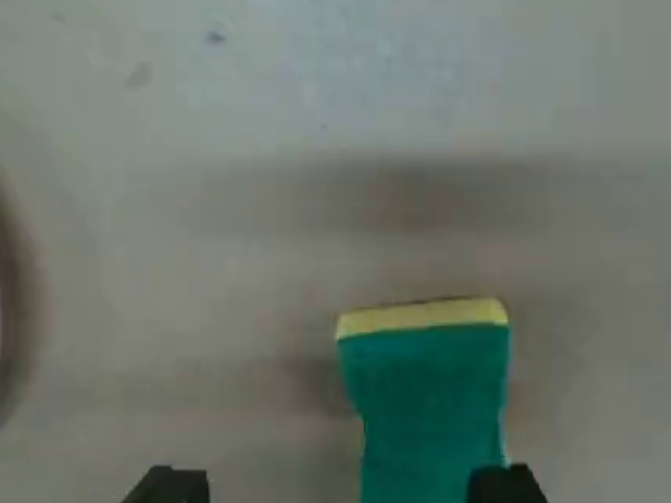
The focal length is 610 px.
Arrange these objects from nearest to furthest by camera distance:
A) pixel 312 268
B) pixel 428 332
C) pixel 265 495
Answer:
pixel 428 332
pixel 312 268
pixel 265 495

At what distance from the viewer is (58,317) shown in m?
0.278

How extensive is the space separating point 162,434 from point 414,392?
125 millimetres

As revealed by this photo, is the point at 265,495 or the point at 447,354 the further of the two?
the point at 265,495

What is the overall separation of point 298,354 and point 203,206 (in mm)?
77

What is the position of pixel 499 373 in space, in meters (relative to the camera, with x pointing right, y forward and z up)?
(0.067, 0.240, -0.050)

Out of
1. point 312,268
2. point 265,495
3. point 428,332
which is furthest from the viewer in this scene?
point 265,495

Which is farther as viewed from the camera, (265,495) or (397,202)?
(265,495)

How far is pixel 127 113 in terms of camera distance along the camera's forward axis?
25.5 cm

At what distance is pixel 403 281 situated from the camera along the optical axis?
0.261m

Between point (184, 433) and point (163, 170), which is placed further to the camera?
point (184, 433)

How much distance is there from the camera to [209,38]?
0.246 m

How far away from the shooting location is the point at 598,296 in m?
0.255

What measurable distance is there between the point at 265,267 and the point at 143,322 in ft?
0.202

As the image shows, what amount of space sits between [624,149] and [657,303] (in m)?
0.069

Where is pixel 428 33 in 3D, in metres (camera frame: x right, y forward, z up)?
(0.036, 0.238, 0.084)

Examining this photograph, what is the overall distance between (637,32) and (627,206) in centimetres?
6.8

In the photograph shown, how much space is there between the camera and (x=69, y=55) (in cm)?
25.2

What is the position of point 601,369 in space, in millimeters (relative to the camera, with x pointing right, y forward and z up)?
(120, 262, -53)

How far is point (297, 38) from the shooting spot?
0.797ft

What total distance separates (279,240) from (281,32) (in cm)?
8.3

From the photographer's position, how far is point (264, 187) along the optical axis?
257 mm

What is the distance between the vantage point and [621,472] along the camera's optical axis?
273 mm
